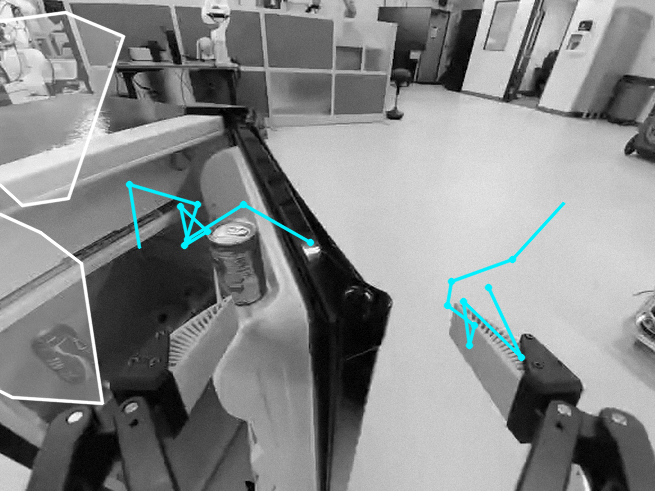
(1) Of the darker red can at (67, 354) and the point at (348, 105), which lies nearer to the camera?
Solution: the darker red can at (67, 354)
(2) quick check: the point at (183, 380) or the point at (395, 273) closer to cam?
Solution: the point at (183, 380)
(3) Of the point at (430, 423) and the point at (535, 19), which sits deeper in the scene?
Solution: the point at (535, 19)
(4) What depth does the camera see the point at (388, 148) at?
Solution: about 308 cm
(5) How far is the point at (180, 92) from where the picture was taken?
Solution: about 298 cm
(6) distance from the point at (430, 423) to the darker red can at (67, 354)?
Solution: about 91 cm
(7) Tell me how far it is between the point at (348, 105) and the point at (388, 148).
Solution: about 120 cm
